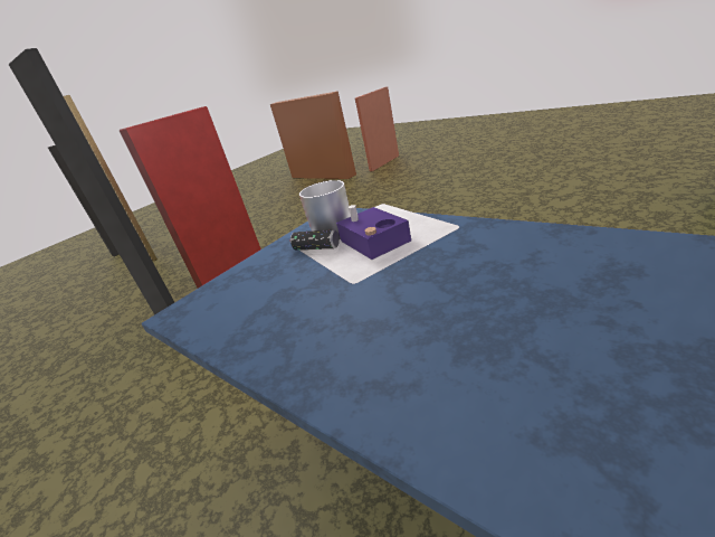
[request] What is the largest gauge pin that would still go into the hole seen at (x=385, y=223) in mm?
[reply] 54
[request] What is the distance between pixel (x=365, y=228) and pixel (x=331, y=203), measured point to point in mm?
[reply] 139
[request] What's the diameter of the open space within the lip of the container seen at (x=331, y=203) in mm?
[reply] 126
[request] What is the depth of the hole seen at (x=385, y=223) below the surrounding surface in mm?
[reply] 15
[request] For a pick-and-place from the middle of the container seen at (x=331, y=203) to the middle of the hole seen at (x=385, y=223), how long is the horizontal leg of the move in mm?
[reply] 220
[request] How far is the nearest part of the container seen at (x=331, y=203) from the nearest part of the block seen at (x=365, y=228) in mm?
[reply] 11
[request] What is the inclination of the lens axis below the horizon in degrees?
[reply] 28
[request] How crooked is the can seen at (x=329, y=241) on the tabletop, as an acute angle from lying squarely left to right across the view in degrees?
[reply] 19
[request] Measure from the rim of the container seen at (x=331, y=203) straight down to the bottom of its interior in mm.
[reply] 139
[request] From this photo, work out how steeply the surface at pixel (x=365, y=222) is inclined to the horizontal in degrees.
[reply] 3
